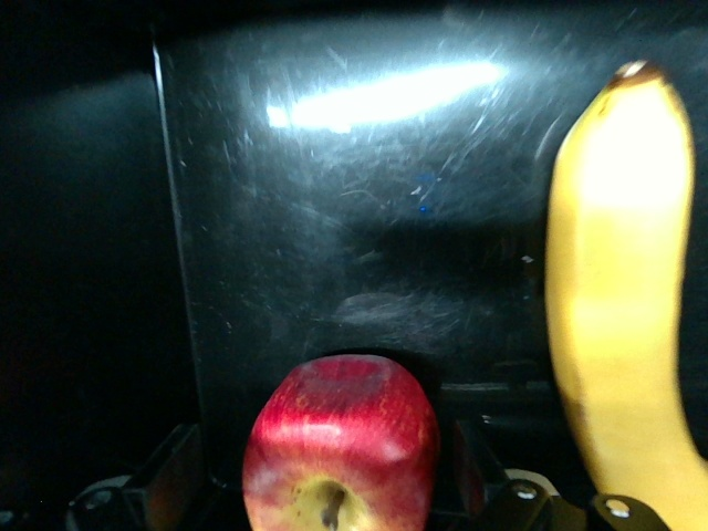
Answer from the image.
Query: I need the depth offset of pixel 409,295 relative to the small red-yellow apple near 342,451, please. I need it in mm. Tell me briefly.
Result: by 51 millimeters
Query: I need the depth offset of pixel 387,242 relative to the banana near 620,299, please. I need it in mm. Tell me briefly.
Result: by 44 millimeters
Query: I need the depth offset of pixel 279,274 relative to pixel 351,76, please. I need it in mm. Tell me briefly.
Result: by 25 millimeters
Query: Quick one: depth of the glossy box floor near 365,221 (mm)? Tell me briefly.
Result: 173 millimeters or so.
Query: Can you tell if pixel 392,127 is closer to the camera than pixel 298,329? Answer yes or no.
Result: yes
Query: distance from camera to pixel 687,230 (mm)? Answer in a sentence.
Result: It's 153 millimeters away.
